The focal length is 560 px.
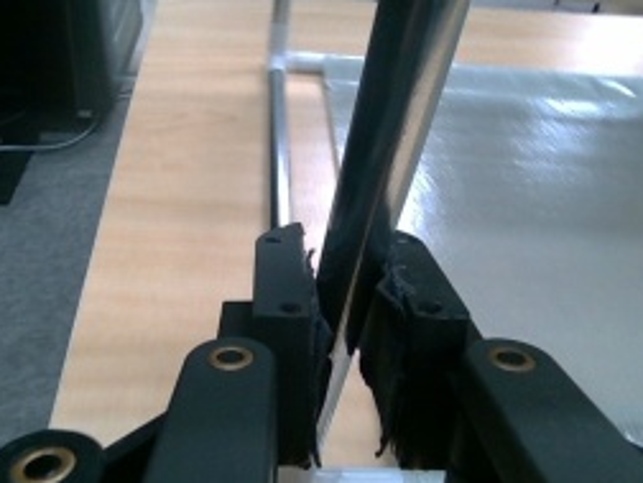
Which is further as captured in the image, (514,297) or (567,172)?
(567,172)

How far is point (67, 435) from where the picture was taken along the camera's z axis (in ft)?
0.20

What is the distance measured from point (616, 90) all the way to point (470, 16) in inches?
5.23

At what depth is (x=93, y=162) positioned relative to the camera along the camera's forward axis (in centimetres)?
134.7

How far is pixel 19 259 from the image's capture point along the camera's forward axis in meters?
1.08

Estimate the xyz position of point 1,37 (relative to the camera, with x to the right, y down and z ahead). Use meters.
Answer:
(-0.728, -0.464, 1.223)

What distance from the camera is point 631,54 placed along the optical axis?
0.42 m

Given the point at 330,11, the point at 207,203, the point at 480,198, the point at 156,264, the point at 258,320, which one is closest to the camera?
the point at 258,320

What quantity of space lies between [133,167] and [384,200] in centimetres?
18.9

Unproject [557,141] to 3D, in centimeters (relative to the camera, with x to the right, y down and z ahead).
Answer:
(12.7, -5.3, 31.2)

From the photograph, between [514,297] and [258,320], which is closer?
[258,320]

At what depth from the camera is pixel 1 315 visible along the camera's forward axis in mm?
969

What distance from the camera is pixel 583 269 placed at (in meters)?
0.23

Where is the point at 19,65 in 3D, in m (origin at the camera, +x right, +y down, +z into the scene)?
(-0.718, -0.418, 1.277)

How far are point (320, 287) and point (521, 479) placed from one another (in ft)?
0.15

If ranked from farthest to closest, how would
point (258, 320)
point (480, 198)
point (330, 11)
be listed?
point (330, 11), point (480, 198), point (258, 320)

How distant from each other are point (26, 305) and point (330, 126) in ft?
2.99

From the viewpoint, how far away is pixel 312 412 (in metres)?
0.08

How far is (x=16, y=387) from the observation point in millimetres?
866

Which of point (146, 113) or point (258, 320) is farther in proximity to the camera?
point (146, 113)

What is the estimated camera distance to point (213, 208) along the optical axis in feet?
0.76

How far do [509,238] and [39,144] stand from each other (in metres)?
1.38
